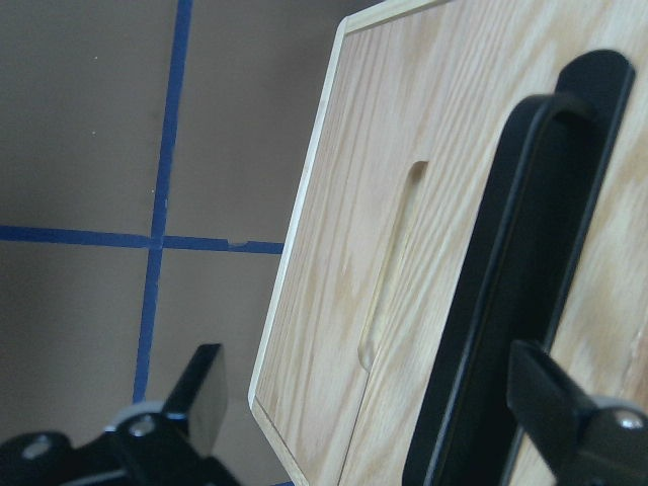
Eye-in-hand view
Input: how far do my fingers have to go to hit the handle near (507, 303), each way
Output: Right 5.0 centimetres; up 1.5 centimetres; forward 1.3 centimetres.
